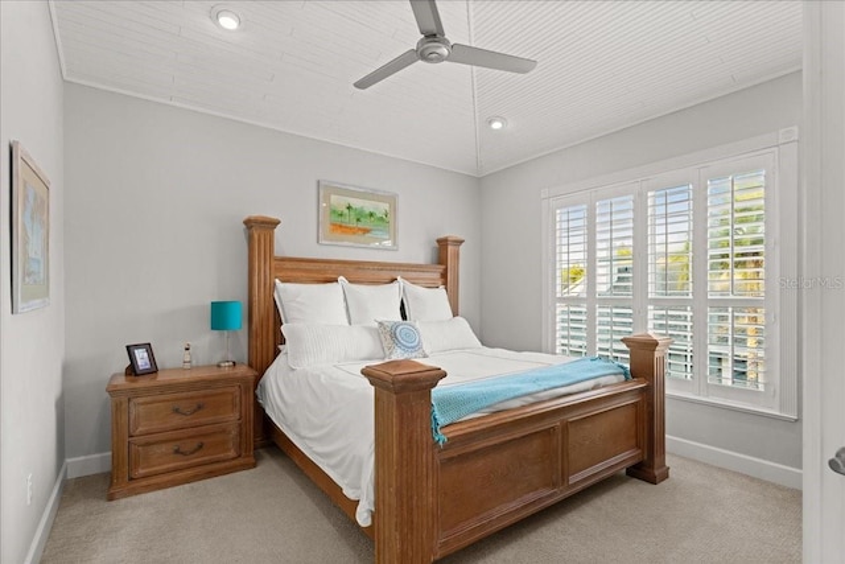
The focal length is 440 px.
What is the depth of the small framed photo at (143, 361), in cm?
307.8
